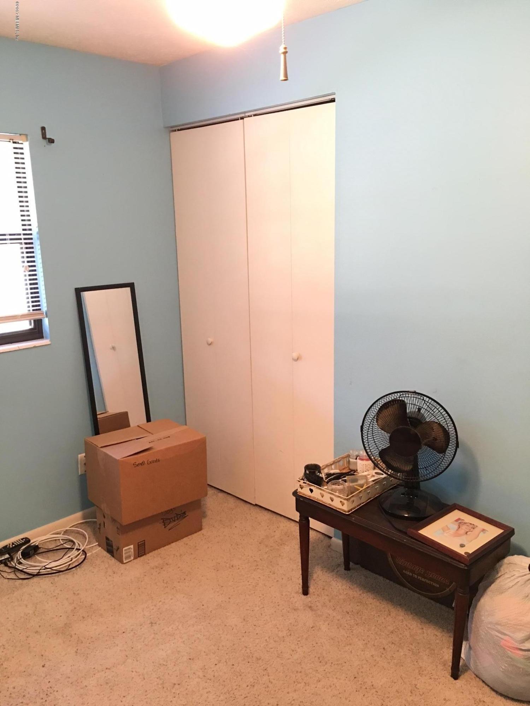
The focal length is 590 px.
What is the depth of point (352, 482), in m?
2.466
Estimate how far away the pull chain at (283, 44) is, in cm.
111.9
